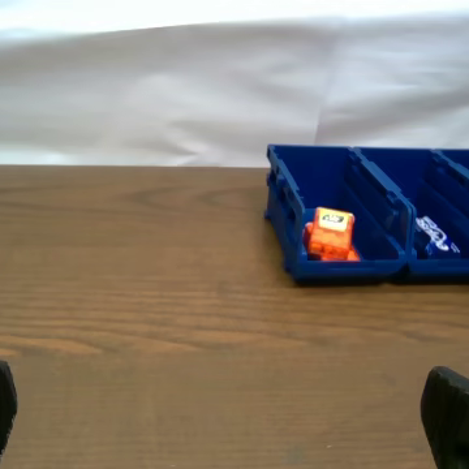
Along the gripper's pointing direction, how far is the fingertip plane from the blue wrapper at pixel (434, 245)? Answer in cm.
29.8 centimetres
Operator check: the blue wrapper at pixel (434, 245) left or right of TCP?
right
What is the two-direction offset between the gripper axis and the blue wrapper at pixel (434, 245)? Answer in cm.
right 19.6 centimetres / down 11.4 centimetres
